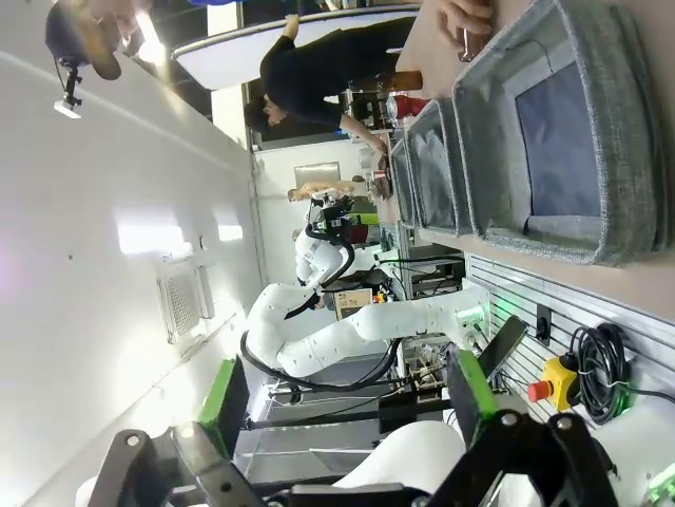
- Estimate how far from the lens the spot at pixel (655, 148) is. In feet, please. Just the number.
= 0.7
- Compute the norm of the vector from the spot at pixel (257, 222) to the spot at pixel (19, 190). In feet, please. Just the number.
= 14.9
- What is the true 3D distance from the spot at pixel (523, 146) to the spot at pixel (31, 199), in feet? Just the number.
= 6.8
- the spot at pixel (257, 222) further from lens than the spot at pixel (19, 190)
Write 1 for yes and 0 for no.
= 1
